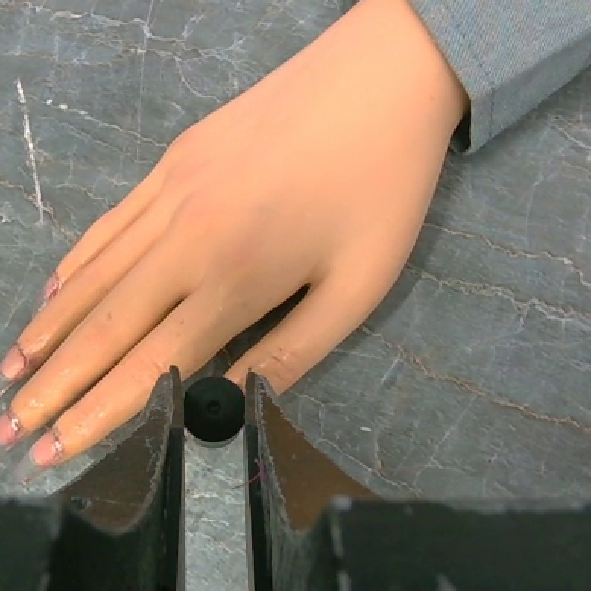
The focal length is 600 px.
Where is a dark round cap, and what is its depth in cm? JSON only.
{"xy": [211, 401], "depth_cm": 13.0}
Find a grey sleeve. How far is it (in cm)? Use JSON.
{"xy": [520, 14], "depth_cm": 16.0}
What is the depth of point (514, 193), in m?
0.191
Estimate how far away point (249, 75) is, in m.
0.221
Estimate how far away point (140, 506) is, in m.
0.074
